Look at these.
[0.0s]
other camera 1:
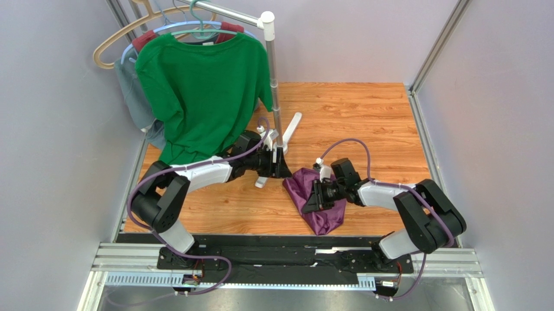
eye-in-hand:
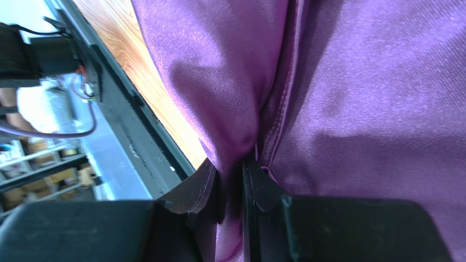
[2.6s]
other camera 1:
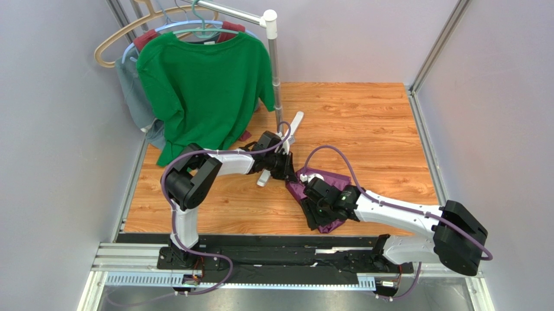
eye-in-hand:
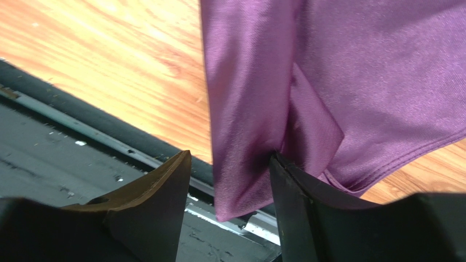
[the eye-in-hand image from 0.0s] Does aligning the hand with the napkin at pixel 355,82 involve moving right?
Yes.
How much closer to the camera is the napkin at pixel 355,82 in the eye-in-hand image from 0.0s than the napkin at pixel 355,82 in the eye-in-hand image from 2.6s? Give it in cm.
5.0 cm.
